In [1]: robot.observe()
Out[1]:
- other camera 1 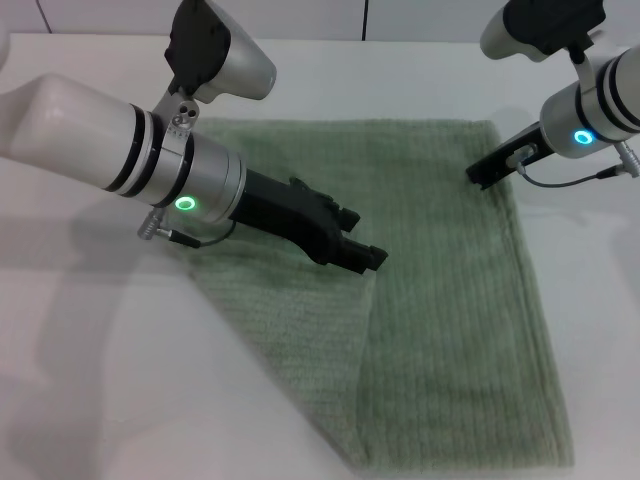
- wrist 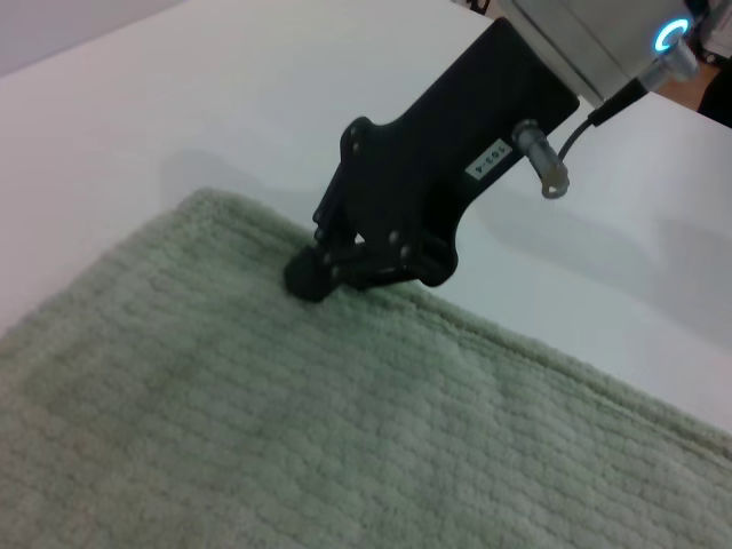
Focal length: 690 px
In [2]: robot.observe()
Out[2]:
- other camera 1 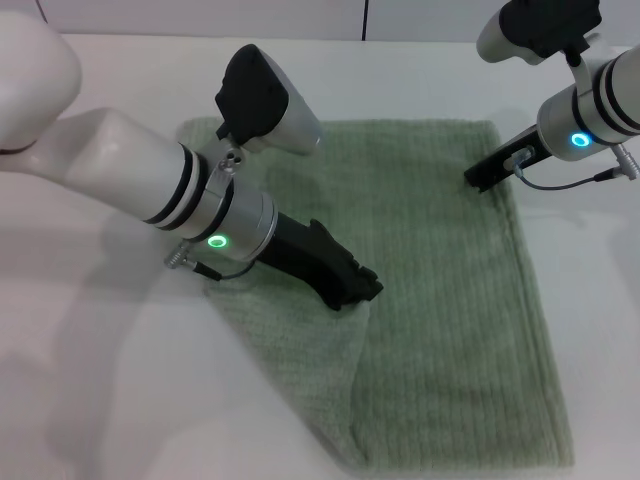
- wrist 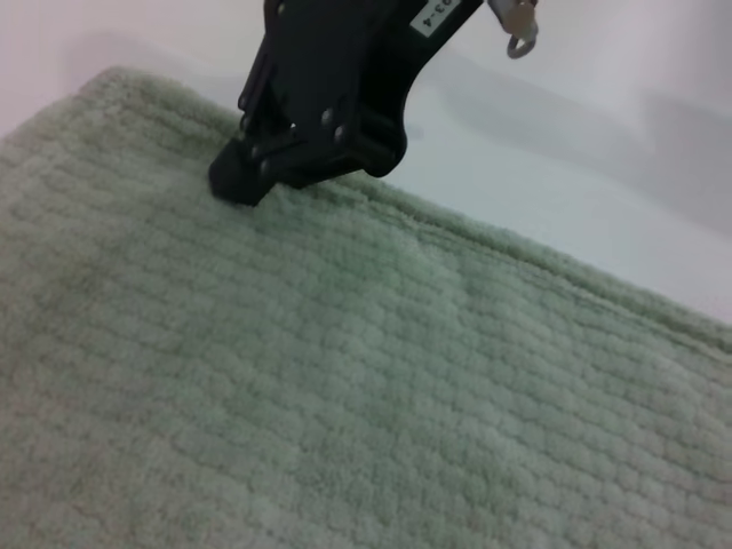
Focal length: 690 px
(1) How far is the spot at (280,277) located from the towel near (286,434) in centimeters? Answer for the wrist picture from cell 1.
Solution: 8.3 centimeters
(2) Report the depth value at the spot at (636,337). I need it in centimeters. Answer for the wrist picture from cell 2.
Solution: 26.7 centimeters
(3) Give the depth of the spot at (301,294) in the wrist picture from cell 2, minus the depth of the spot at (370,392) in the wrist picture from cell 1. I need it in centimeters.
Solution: -4.1 centimeters
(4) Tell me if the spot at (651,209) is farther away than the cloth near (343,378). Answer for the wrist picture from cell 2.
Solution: yes
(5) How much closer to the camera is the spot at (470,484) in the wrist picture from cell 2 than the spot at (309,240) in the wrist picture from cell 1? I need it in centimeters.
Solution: 12.2 centimeters
